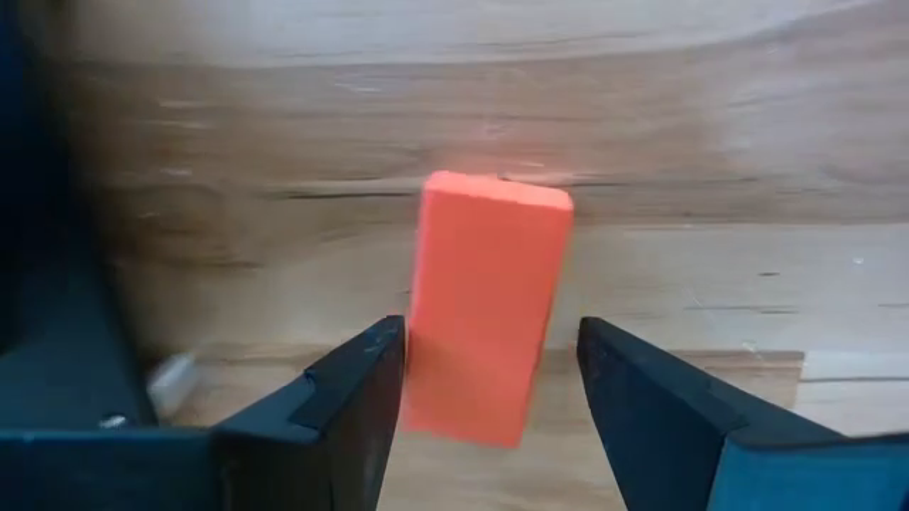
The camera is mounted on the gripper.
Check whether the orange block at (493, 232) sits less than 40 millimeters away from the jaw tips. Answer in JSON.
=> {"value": true}
